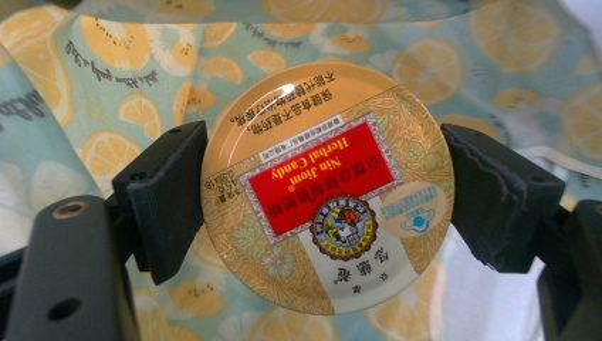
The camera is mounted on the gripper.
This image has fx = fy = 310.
[request] what is distance of the tin at (327, 186) to the camera
[reply] About 7.8 cm.
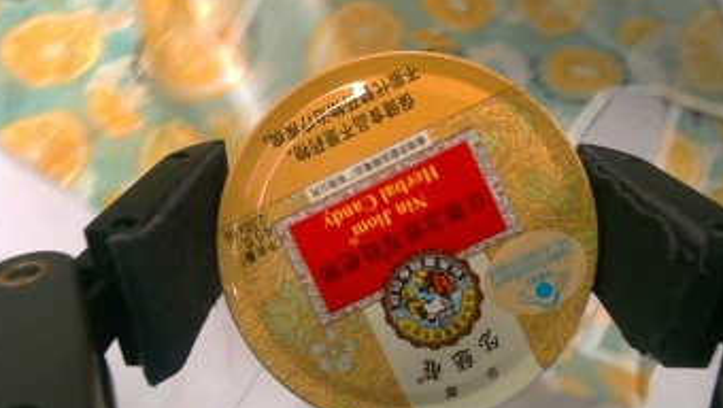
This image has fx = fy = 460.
[request] what is distance of the round yellow candy tin at (407, 241) to the camera
[reply] About 7.9 cm.
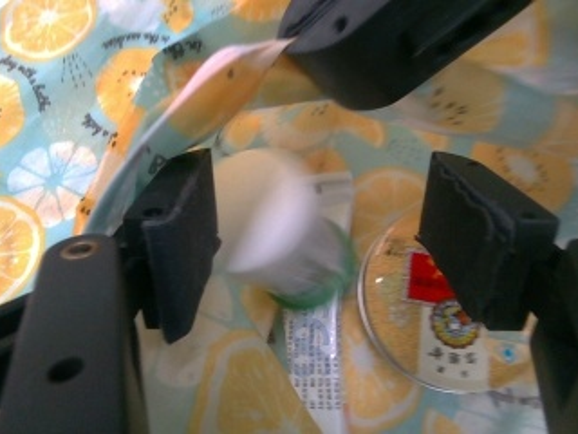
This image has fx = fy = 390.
[request] what is distance of the blurry white tube at (286, 241) to the camera
[reply] About 12.8 cm.
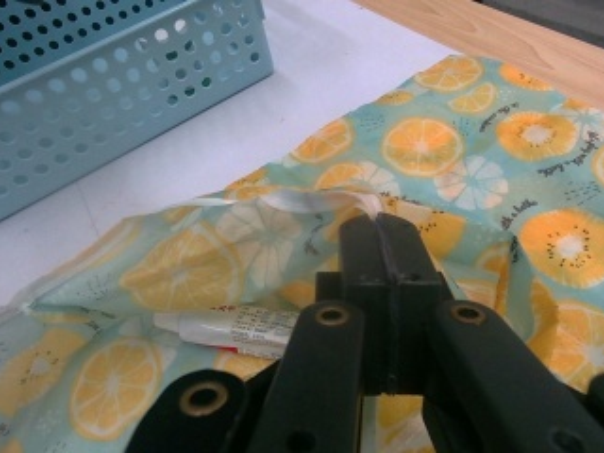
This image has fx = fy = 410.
[request] what is distance of the white tube at (231, 333) to the camera
[reply] About 19.7 cm.
